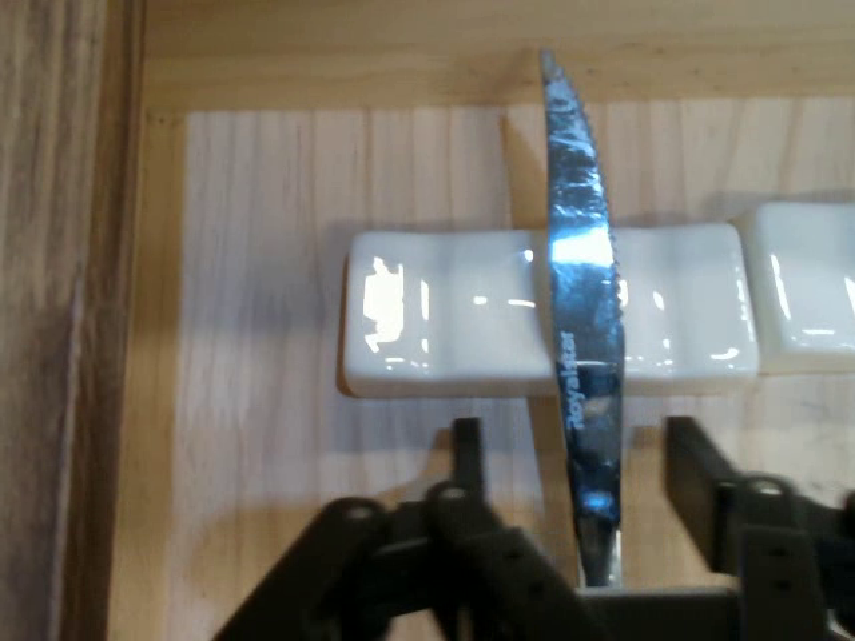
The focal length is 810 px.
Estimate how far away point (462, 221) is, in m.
0.235
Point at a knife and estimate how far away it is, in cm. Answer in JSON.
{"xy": [580, 257], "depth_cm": 19.9}
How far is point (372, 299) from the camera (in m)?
0.206
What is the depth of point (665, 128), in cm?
23.7
